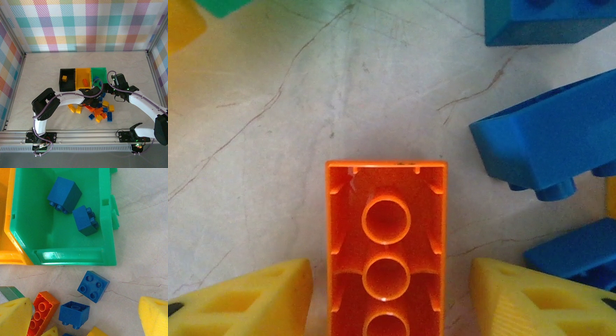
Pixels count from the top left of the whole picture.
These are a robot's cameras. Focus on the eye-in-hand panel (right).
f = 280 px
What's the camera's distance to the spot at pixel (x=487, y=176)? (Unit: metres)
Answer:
0.094 m
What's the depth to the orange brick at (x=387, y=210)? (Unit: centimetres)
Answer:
8.7 cm
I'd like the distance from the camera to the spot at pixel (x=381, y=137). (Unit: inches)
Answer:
3.6 in
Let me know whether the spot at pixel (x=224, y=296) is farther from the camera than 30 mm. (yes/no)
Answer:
yes
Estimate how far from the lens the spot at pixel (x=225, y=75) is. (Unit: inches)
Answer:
3.6 in
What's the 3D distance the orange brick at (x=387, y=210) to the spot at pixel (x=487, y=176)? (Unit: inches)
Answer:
1.4 in
